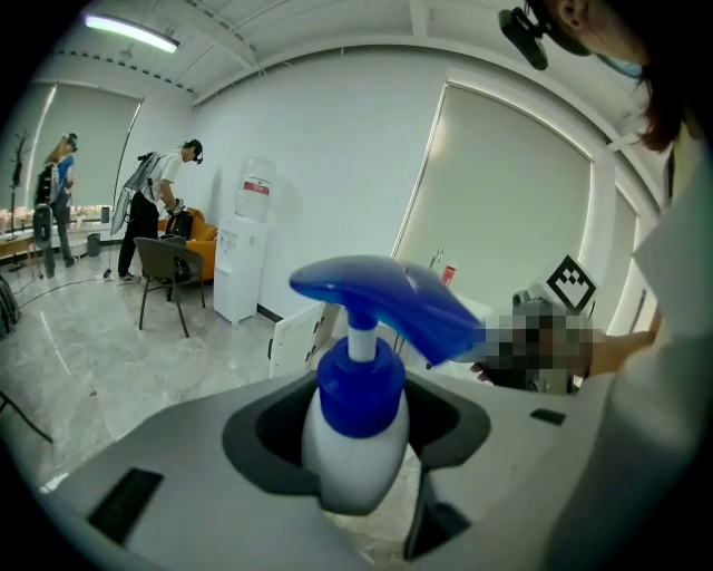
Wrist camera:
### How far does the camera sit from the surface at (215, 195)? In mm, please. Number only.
1473

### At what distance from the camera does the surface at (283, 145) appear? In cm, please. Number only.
117.6

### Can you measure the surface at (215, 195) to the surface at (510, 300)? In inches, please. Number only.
121.8

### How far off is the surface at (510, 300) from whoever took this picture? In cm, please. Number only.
103.6

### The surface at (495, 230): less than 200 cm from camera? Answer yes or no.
Yes

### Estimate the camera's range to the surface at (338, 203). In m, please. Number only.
1.160

